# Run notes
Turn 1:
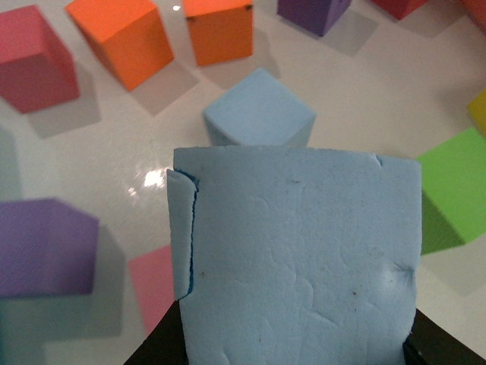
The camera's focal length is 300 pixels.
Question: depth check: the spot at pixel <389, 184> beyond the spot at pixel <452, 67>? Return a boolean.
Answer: false

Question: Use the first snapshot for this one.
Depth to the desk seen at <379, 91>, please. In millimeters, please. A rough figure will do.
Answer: 300 mm

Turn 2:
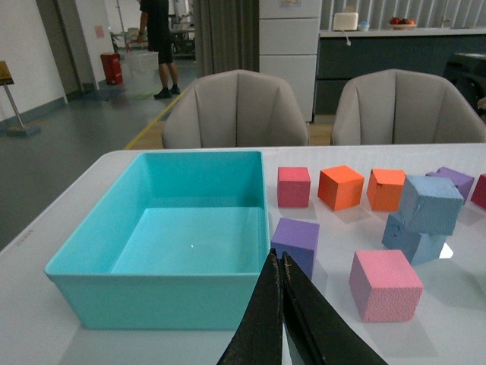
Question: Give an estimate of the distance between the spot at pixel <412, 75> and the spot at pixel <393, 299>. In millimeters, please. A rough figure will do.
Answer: 988 mm

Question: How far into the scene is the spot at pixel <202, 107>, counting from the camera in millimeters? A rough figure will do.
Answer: 1077 mm

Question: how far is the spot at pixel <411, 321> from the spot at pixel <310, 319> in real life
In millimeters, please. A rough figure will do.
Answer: 381 mm

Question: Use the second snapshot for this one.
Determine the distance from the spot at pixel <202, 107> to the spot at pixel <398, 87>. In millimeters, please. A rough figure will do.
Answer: 702 mm

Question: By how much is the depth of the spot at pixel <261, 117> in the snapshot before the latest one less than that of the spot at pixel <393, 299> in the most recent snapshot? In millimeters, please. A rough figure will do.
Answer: 128 mm

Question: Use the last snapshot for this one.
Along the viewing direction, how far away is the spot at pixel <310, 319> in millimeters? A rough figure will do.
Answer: 69 mm

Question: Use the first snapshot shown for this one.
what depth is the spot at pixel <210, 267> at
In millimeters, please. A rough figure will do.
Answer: 64 mm

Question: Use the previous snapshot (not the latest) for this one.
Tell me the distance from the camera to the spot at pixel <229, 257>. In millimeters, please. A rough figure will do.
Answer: 63 mm

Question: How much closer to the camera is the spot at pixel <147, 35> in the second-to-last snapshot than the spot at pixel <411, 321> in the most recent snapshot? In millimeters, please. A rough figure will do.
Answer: 99 mm

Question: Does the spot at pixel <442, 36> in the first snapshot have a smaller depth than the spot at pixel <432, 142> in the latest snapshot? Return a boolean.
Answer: true

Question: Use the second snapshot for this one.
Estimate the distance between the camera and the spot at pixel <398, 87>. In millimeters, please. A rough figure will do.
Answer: 1069 mm

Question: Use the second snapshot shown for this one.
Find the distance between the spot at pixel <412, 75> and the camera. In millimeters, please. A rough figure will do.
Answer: 1064 mm

